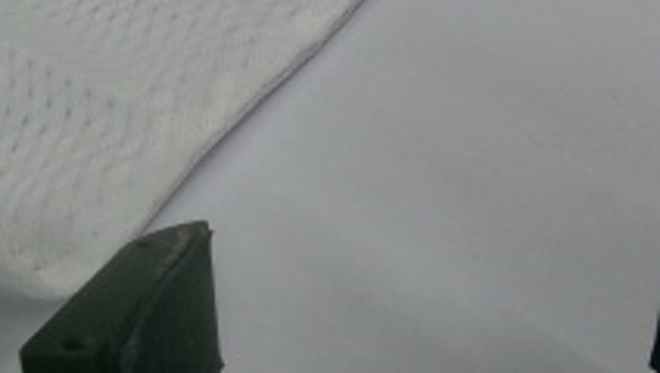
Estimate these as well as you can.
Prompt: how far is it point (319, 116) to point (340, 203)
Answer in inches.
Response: roughly 1.0 in

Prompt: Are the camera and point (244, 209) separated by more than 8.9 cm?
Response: yes

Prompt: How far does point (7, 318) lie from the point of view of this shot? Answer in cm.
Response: roughly 14.7 cm

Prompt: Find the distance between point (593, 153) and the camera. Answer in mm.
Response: roughly 148 mm

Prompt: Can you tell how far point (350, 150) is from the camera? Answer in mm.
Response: roughly 158 mm

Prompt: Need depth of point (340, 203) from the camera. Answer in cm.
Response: roughly 14.9 cm

